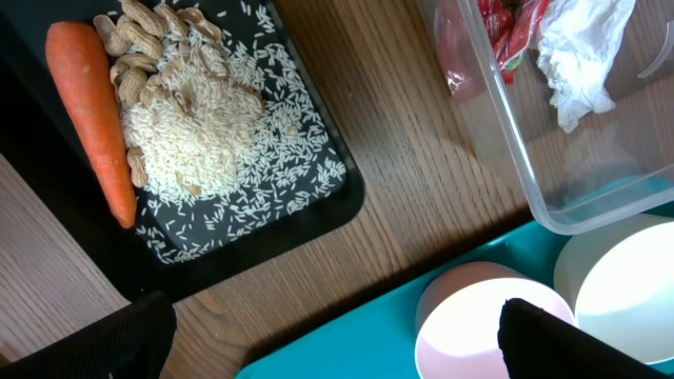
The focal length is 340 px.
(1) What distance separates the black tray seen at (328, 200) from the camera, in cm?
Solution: 25.9 cm
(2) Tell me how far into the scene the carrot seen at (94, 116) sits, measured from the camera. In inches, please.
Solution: 8.3 in
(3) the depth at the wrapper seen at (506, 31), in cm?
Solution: 20.8 cm
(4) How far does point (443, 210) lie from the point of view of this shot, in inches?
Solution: 10.7 in
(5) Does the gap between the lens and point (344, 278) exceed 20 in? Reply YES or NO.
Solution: NO
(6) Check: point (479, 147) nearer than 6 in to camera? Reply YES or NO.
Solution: NO
